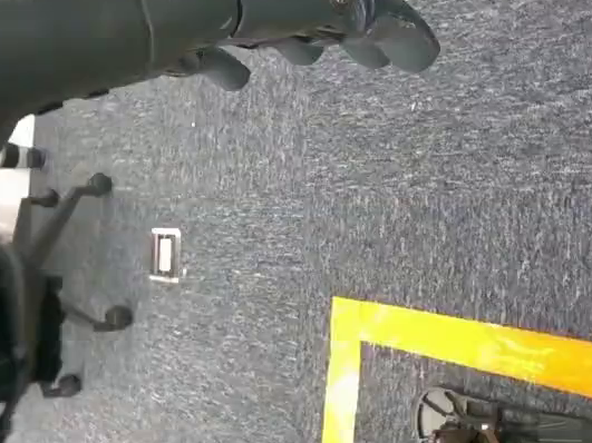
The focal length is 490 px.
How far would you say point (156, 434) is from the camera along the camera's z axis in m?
1.006

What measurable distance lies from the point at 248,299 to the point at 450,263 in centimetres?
37.8

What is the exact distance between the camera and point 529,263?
52.4 cm

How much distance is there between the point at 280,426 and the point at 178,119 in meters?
0.623

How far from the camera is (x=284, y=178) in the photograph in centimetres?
79.0

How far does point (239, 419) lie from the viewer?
0.841 metres

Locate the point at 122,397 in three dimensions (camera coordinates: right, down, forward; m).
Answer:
(-0.396, 0.404, 1.100)

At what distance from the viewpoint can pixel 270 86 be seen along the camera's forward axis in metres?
0.826

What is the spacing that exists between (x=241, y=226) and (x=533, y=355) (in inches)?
20.12

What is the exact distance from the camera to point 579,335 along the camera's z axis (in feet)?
1.588

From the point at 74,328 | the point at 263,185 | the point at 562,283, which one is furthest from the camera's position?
the point at 74,328

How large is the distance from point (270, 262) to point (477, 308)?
355 mm

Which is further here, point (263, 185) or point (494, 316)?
point (263, 185)

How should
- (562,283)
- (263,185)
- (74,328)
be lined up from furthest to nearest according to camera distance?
(74,328), (263,185), (562,283)

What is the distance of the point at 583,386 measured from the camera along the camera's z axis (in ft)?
1.567

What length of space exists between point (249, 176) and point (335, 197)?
0.197 m

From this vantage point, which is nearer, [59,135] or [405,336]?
[405,336]

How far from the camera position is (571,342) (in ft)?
1.604

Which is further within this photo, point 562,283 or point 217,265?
point 217,265

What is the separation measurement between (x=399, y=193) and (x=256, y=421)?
18.09 inches

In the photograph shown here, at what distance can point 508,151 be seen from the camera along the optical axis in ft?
1.798

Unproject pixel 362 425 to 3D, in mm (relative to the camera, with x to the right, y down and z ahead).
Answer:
(94, 286, 663)

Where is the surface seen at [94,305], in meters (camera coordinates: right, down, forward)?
(-0.491, 0.206, 1.186)
